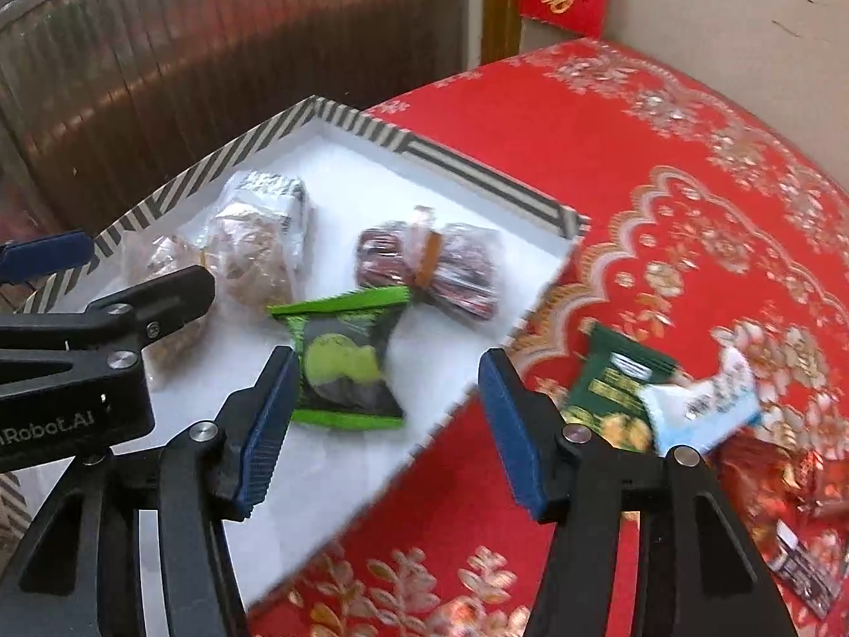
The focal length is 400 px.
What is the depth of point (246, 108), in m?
0.471
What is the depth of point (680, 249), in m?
0.215
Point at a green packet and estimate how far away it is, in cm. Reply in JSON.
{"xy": [340, 337], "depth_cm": 15.5}
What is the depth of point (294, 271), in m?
0.203
